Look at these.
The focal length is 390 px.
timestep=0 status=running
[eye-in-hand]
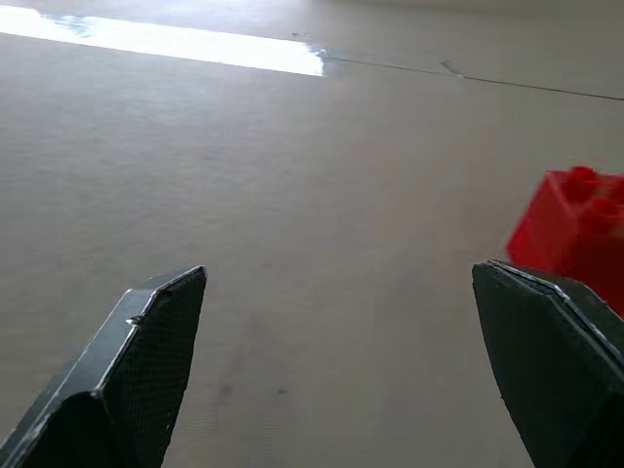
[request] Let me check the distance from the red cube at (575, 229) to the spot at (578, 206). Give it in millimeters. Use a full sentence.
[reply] The 3D distance between the red cube at (575, 229) and the spot at (578, 206) comes to 10 millimetres.
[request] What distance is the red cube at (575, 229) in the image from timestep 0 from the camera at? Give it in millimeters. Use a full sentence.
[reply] The distance between the lens and the red cube at (575, 229) in the image from timestep 0 is 118 millimetres.
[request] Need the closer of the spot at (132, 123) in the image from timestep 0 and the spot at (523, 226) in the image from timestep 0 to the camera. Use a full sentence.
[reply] Between the spot at (132, 123) in the image from timestep 0 and the spot at (523, 226) in the image from timestep 0, the one that comes first in depth is the spot at (523, 226) in the image from timestep 0.
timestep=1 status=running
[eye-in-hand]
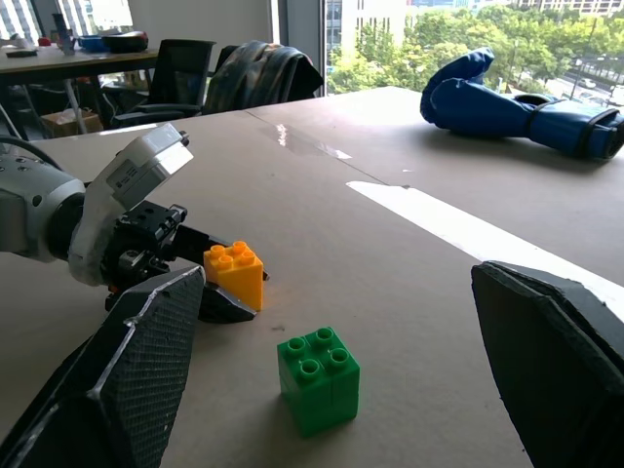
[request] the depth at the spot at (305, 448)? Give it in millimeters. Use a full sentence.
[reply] Seen from the camera, the spot at (305, 448) lies at a depth of 185 millimetres.
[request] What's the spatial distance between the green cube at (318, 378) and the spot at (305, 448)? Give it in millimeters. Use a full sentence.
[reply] The distance separating the green cube at (318, 378) and the spot at (305, 448) is roughly 38 millimetres.
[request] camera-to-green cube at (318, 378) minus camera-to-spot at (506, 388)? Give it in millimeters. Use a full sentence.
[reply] Subtracting the depth of the spot at (506, 388) from that of the green cube at (318, 378) gives 93 millimetres.
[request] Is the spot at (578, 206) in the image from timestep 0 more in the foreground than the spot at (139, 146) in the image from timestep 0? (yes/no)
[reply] yes
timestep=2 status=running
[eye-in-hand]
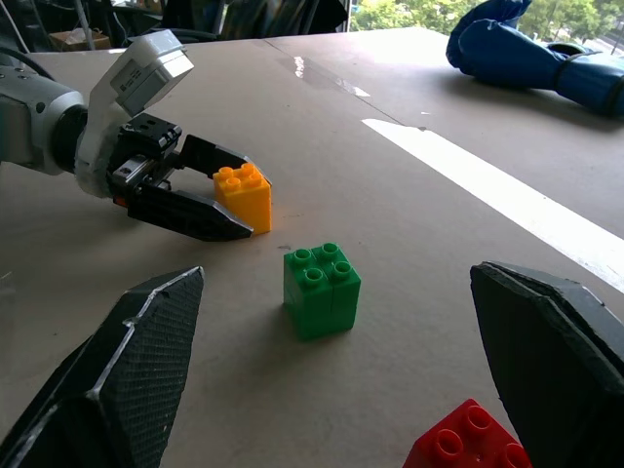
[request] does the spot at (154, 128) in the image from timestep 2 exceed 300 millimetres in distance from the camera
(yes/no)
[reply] no
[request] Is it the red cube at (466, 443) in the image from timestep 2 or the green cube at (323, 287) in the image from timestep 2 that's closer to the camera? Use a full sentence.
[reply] Looking at the red cube at (466, 443) in the image from timestep 2 and the green cube at (323, 287) in the image from timestep 2, what sits nearer the lens is the red cube.
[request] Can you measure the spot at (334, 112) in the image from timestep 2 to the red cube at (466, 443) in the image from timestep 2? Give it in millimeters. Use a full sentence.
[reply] Taking depth into account, the spot at (334, 112) in the image from timestep 2 and the red cube at (466, 443) in the image from timestep 2 are 389 millimetres apart.
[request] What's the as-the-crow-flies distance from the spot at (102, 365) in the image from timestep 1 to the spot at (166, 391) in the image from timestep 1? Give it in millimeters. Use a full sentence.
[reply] In the real scene, the spot at (102, 365) in the image from timestep 1 and the spot at (166, 391) in the image from timestep 1 are separated by 20 millimetres, point to point.
